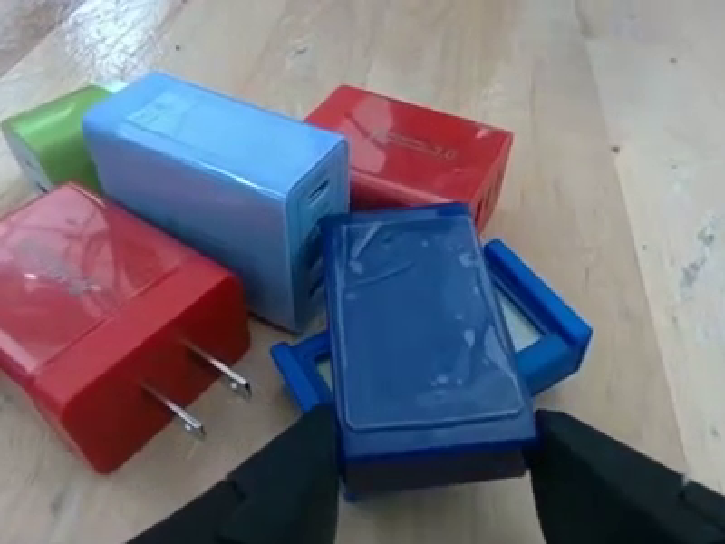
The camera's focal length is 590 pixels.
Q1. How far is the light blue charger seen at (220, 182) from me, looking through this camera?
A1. It's about 122 mm away.

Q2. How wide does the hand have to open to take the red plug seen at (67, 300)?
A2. It measures about 61 mm.

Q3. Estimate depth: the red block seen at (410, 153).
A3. The red block seen at (410, 153) sits about 158 mm away.

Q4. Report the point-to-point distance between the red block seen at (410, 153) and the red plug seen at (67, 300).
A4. My estimate is 92 mm.

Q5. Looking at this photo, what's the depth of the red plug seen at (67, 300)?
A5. Somewhere near 120 mm.

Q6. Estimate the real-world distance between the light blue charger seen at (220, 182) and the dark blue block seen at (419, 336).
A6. About 53 mm apart.

